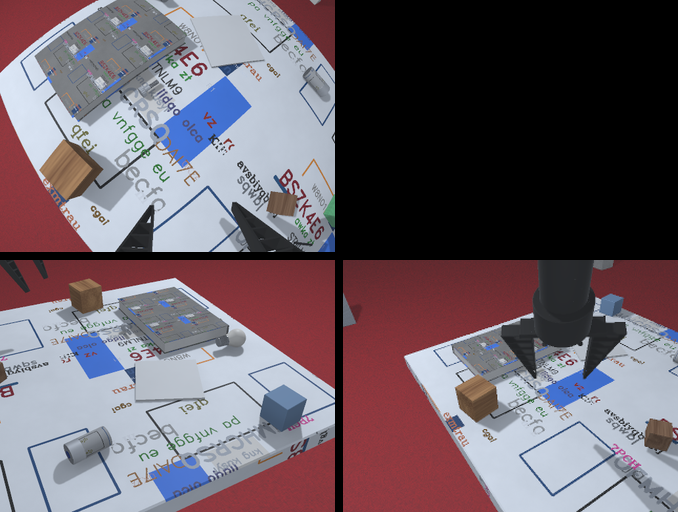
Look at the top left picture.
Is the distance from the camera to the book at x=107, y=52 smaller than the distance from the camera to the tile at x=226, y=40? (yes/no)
Yes.
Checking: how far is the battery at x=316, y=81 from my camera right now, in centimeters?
26.2
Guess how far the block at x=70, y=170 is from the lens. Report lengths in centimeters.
18.4
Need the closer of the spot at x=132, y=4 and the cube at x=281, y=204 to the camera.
cube at x=281, y=204
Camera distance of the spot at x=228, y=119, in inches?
10.1
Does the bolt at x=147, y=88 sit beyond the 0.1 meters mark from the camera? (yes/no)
Yes.
